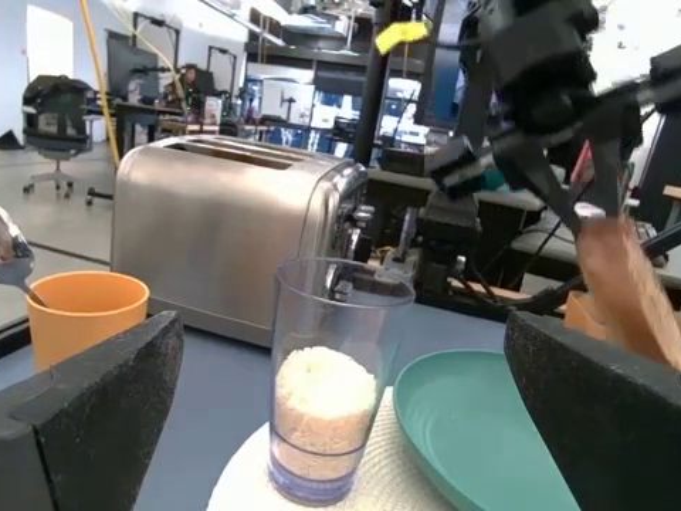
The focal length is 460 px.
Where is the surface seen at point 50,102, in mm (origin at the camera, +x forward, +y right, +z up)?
(3369, -2250, 1186)

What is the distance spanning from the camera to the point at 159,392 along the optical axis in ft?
0.292

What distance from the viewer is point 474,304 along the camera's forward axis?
73.1 centimetres

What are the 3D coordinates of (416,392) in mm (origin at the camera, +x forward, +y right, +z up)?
(429, 69, -126)

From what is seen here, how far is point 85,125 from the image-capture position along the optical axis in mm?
3437

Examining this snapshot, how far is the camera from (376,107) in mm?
1133

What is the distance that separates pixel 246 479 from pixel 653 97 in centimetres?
36.2

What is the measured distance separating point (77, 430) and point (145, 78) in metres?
3.976

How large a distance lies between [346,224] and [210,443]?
283 mm

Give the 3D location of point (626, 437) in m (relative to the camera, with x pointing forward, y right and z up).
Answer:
(0.076, 0.045, -0.029)

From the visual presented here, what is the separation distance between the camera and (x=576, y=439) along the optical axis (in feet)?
0.285

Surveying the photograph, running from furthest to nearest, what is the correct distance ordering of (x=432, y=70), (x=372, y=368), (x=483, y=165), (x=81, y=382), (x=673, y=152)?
(x=673, y=152)
(x=432, y=70)
(x=483, y=165)
(x=372, y=368)
(x=81, y=382)

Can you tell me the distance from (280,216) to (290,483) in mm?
234

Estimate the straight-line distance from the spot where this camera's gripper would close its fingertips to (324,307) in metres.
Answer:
0.147

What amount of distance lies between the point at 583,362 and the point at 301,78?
14.472ft

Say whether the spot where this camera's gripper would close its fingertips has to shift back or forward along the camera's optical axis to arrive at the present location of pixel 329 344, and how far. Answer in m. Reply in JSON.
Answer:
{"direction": "forward", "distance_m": 0.154}

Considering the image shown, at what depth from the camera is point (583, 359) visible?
84 millimetres

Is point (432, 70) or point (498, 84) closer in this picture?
point (498, 84)

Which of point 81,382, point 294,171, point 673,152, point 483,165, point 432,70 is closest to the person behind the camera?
point 81,382

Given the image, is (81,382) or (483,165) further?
(483,165)

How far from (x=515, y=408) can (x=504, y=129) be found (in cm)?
27.0

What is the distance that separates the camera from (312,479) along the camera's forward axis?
0.983ft

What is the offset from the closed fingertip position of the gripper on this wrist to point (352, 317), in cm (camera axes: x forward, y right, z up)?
(14.7, 0.5, -1.5)

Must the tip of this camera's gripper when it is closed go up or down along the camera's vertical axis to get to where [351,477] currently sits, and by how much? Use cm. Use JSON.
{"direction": "down", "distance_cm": 13.4}

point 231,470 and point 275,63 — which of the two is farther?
point 275,63

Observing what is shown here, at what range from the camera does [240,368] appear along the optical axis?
1.459 feet

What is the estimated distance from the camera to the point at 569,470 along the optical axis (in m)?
0.089
